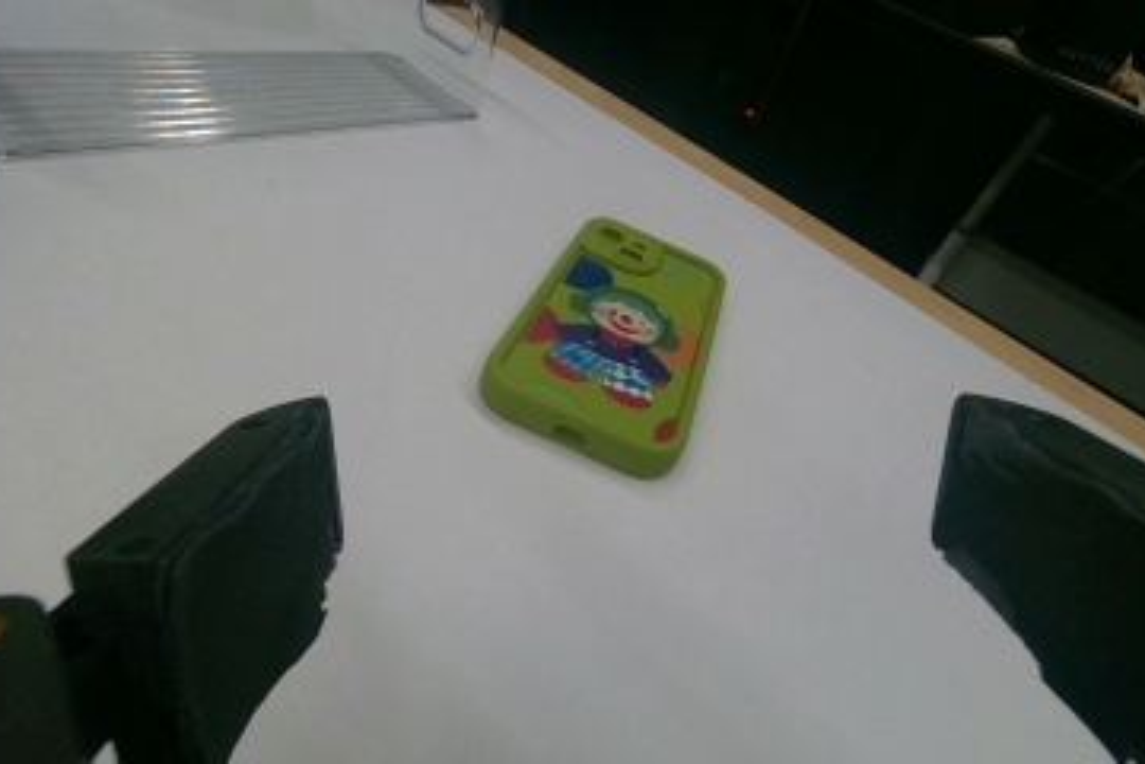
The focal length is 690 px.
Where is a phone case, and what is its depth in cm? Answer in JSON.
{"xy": [596, 367], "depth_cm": 25.3}
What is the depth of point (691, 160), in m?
0.540
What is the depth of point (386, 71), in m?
0.432
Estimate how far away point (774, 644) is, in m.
0.201
